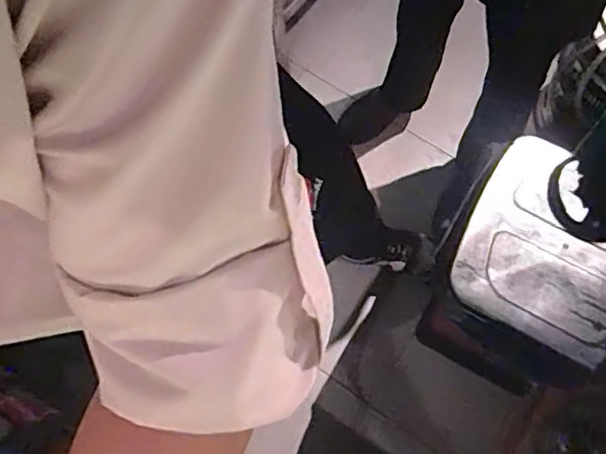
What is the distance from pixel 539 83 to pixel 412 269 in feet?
1.490

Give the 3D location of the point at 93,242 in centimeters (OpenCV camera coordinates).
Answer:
(-6.9, 0.4, 21.2)

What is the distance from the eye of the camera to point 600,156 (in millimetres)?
1059

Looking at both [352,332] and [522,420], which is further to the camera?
[352,332]

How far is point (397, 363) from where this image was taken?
1250mm

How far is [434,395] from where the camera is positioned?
1.216 metres

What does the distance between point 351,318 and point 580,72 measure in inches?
26.43

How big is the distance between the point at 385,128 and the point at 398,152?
7.2cm

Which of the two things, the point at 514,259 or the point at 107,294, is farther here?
the point at 514,259

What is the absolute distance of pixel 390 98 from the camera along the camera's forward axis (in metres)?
1.400

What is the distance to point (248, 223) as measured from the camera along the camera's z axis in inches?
8.30

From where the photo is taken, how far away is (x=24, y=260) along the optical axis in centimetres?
31.5

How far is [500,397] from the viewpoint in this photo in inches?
45.98

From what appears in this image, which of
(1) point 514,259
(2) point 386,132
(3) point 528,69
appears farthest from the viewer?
(2) point 386,132

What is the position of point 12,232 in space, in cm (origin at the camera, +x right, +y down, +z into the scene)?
(-13.7, 0.1, 30.7)

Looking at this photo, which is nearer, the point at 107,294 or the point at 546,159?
the point at 107,294

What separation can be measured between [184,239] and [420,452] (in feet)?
3.636

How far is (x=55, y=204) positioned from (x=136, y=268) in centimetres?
3.4

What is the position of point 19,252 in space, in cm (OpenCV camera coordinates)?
(-13.5, 1.1, 31.3)

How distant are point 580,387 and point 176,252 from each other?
1.087 metres

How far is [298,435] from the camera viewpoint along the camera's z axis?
1.246 meters

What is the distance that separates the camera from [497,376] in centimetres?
117.4

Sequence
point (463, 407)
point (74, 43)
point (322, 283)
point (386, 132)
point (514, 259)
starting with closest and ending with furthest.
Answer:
1. point (74, 43)
2. point (322, 283)
3. point (514, 259)
4. point (463, 407)
5. point (386, 132)
